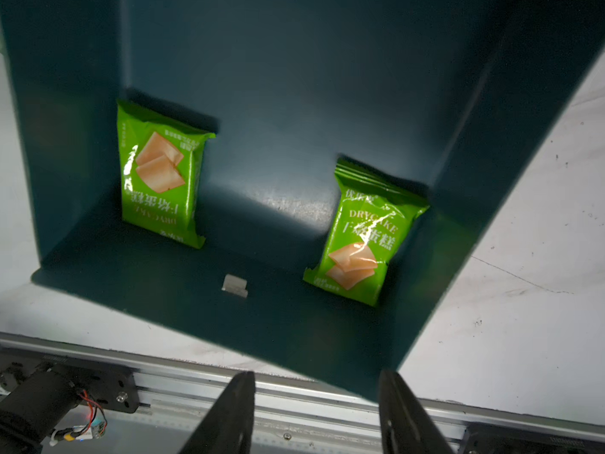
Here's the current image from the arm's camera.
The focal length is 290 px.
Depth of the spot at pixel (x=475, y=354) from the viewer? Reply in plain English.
Relative to the camera, the spot at pixel (x=475, y=354) sits at a depth of 10.8 in.

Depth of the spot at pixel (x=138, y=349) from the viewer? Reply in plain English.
Relative to the camera, the spot at pixel (x=138, y=349) sits at a depth of 13.8 in.

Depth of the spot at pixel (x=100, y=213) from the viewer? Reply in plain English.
Relative to the camera, the spot at pixel (x=100, y=213) sits at a depth of 8.1 in.

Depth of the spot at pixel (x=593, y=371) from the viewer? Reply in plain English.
Relative to the camera, the spot at pixel (x=593, y=371) sits at a depth of 10.1 in.

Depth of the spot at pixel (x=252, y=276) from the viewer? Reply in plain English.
Relative to the camera, the spot at pixel (x=252, y=276) sits at a depth of 8.6 in.

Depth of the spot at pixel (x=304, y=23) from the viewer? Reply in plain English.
Relative to the camera, the spot at pixel (x=304, y=23) sits at a depth of 6.1 in.

